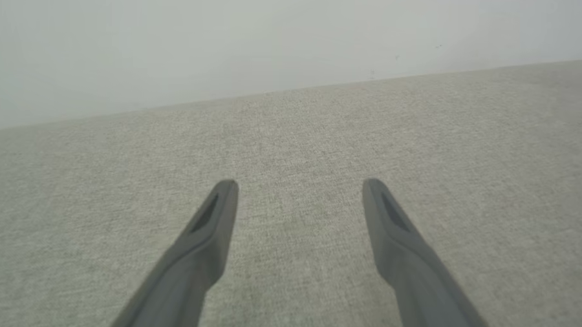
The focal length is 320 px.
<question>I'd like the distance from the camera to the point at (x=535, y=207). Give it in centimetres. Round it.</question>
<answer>16 centimetres</answer>
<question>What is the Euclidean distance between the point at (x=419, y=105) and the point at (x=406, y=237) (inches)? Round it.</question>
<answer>9 inches</answer>
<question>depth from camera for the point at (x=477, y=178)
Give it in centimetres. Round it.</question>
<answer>18 centimetres</answer>
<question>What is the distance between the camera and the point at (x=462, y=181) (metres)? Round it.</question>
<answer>0.18 metres</answer>
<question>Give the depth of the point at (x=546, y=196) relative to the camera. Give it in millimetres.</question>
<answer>161 millimetres</answer>
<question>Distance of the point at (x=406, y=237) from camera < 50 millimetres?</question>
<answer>no</answer>
